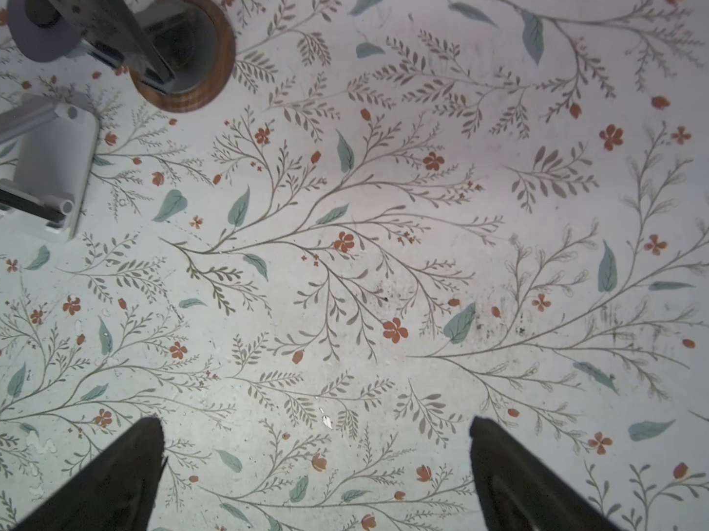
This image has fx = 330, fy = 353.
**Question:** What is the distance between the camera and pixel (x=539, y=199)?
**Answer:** 0.261 m

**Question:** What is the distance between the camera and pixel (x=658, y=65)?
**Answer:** 0.259 m

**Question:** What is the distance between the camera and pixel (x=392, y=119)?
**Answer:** 0.259 m

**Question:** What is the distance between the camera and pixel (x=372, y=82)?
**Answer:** 0.258 m

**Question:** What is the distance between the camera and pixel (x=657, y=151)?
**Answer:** 0.261 m

